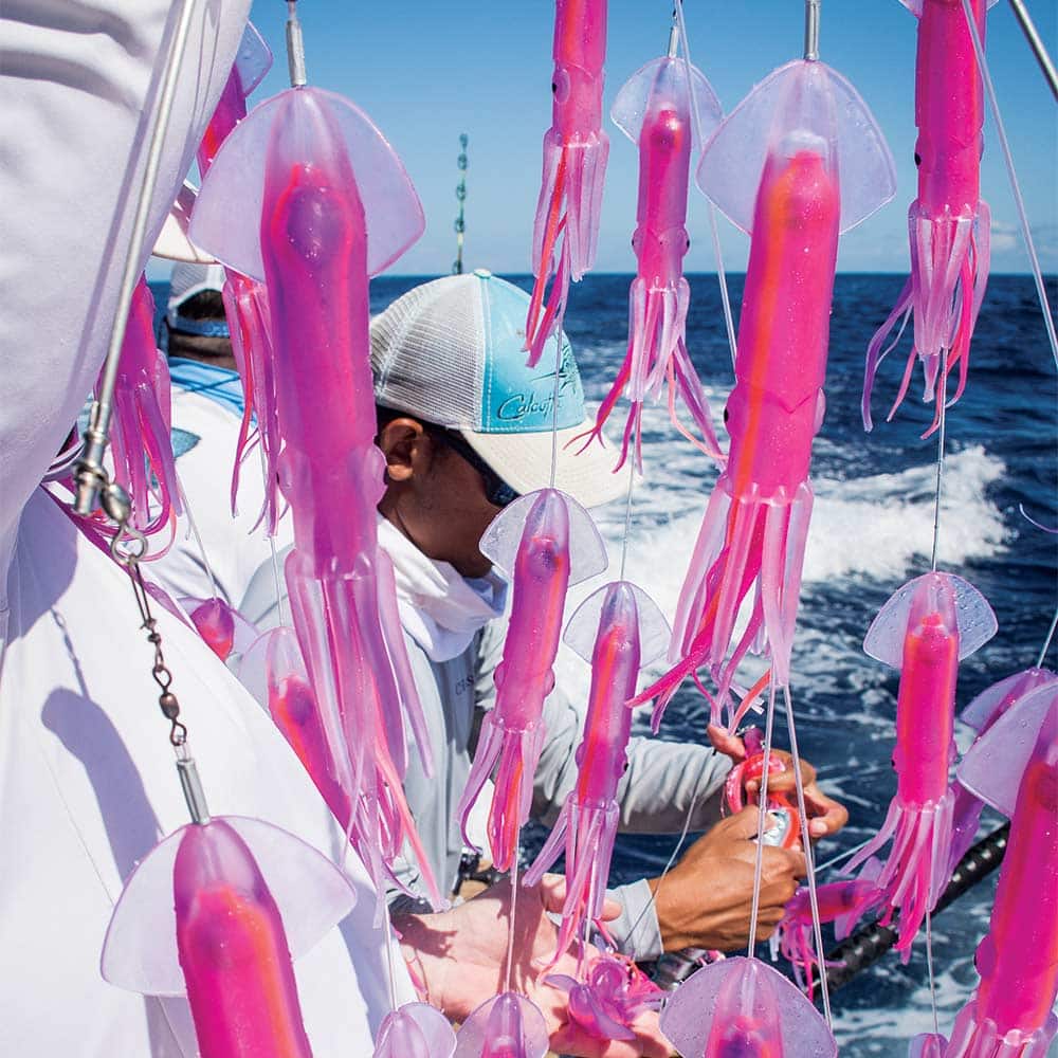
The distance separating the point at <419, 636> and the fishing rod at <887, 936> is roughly forty-five centimetres.
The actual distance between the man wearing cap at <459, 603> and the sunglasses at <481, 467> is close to thirteen centimetres.
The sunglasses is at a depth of one hundred thirty-one centimetres.
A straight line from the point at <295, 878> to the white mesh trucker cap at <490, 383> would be fifty-seven centimetres long.
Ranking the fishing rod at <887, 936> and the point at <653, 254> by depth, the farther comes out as the fishing rod at <887, 936>.
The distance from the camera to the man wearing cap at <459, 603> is one hundred thirty-seven centimetres.
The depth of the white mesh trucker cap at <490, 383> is one hundred twenty-eight centimetres.
